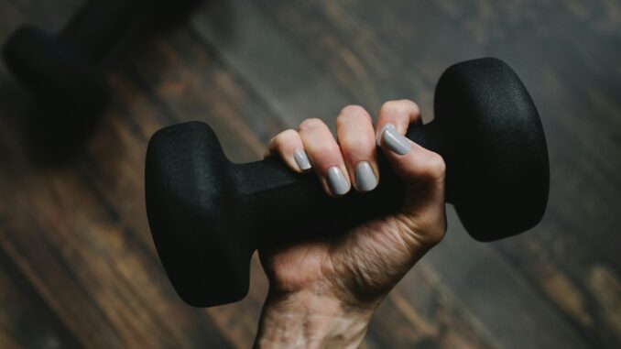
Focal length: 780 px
Decide: the black dumbbell located at 285,199 or the dumbbell handle located at 309,195, larger in actual size. Answer in JSON.
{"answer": "black dumbbell"}
Let's figure out how wide the dumbbell handle located at 309,195 is. Report lengths in inches. A rough figure will do. Answer in JSON.
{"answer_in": 1}
